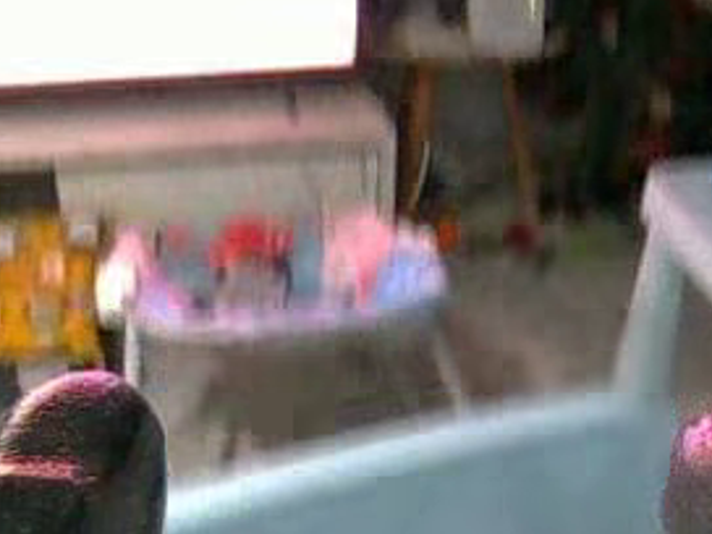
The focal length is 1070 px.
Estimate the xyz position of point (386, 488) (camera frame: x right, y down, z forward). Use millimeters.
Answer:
(12, 91, 434)

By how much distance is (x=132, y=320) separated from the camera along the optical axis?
114.8 cm

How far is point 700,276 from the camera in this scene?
1019 millimetres

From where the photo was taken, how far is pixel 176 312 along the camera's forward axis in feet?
3.768

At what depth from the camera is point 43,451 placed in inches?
3.21

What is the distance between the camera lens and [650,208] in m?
1.135

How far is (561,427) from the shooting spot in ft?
1.534

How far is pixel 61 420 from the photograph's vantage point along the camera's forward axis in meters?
0.089

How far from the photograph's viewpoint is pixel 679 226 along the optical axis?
1.065m

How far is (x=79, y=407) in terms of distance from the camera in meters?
0.093
